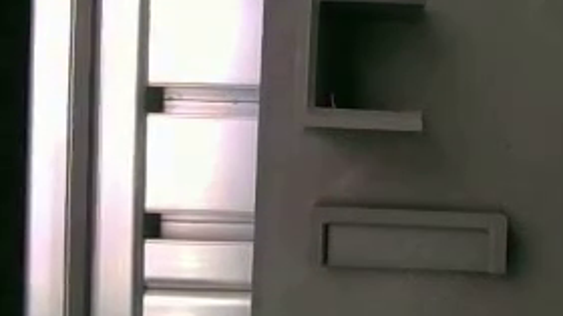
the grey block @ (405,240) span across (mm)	18
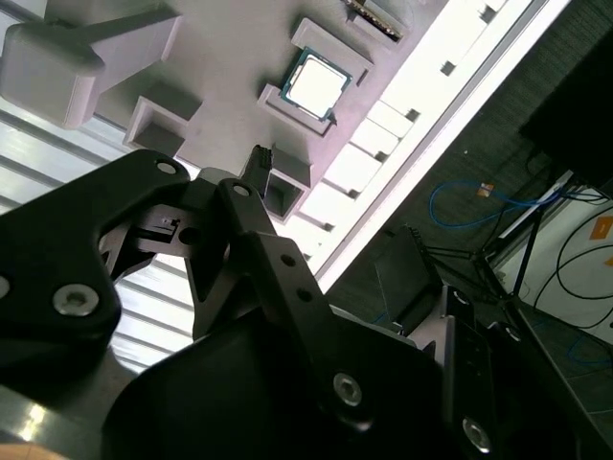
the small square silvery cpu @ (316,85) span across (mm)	36
